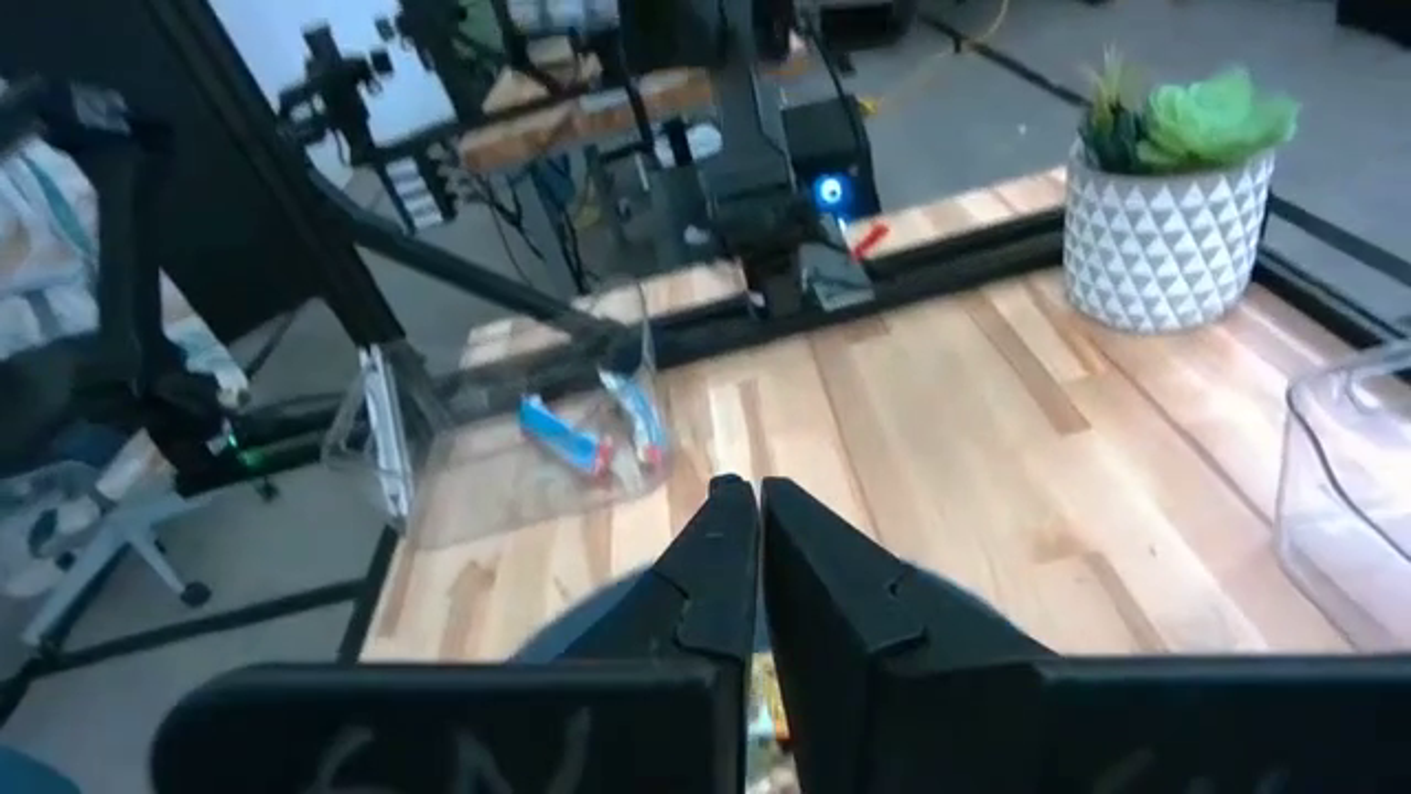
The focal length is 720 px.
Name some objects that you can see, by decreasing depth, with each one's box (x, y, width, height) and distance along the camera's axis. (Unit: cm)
white office chair: [0, 139, 249, 509]; 181.2 cm
clear plastic bin: [324, 285, 348, 262]; 58.4 cm
blue and white tube: [600, 371, 68, 97]; 57.1 cm
blue and white tube: [518, 395, 95, 81]; 56.7 cm
white patterned plant pot: [1063, 152, 211, 181]; 51.5 cm
green succulent plant: [1080, 51, 219, 123]; 47.6 cm
clear plastic bin: [1277, 342, 134, 309]; 39.1 cm

